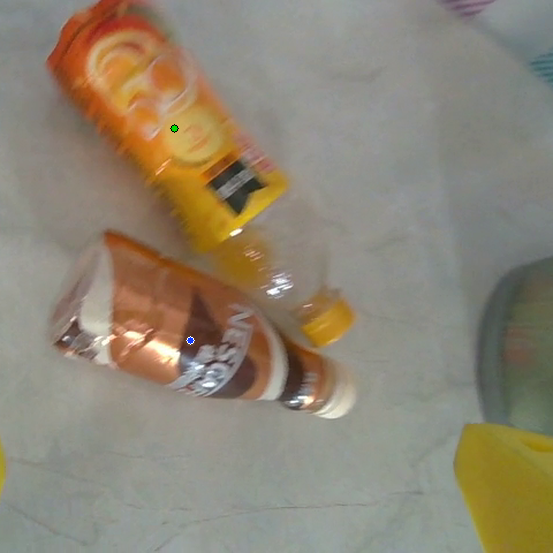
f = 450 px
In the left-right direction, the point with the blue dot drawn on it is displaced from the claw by 0.015 m left.
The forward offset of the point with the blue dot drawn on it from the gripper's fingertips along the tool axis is 0.092 m.
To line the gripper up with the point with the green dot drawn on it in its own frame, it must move 0.042 m up.
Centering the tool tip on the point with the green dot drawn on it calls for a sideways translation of 0.024 m left.
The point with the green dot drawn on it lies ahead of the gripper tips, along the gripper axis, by 0.153 m.
